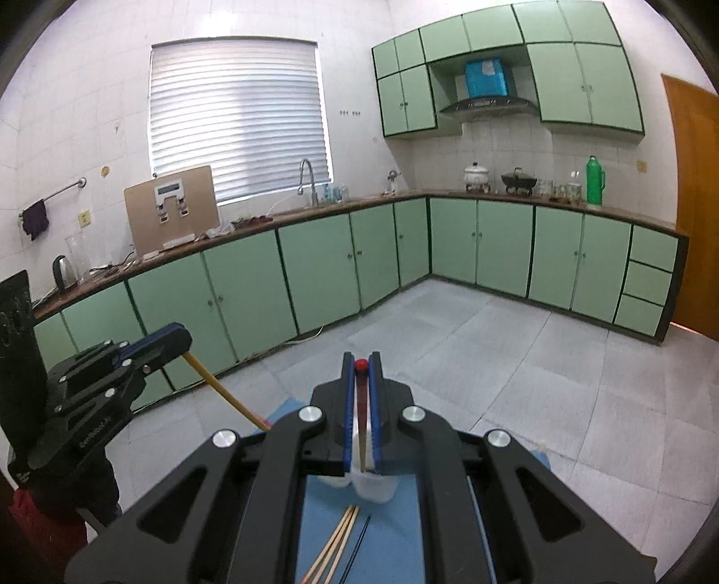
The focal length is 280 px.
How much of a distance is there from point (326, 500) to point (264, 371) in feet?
4.148

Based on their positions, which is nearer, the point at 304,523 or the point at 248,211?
the point at 304,523

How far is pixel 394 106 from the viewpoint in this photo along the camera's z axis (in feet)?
7.148

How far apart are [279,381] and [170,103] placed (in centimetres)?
201.1

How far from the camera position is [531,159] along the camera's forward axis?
1808 mm

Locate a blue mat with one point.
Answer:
(405, 535)

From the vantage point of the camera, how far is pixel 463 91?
1.967 meters

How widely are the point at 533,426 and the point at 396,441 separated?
1.234 metres

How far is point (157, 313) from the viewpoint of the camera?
113.1 centimetres

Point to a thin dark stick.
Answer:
(357, 546)

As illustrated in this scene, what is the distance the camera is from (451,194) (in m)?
2.070

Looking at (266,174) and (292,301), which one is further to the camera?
(266,174)

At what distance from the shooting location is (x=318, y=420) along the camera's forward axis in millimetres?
74

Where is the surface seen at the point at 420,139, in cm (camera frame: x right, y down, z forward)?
(63.2, -164.3, 253.7)

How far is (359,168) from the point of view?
2.364 m

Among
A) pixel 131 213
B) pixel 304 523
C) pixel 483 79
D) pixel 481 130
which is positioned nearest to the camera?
pixel 304 523

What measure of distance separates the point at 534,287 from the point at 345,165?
1871 millimetres

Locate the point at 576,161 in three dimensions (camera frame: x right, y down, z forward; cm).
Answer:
(172.8, -106.9, 149.9)

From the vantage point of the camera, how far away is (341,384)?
3.86 inches
